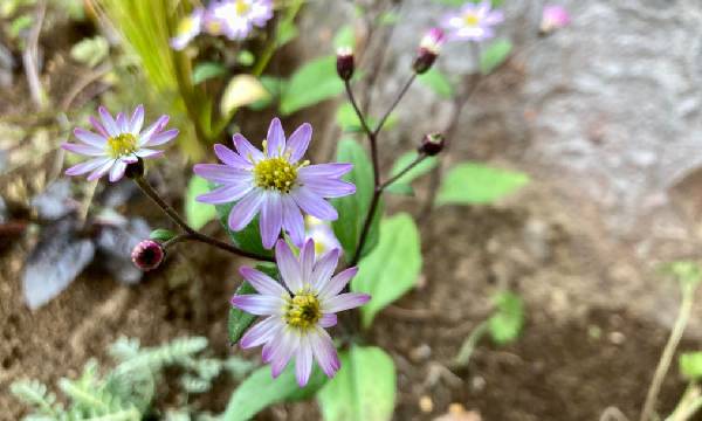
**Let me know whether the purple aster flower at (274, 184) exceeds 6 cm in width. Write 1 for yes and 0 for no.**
0

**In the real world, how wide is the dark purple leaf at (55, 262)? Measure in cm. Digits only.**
1.1

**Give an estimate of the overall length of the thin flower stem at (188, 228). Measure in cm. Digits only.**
2.5

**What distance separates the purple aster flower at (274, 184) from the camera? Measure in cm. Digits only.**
14.4

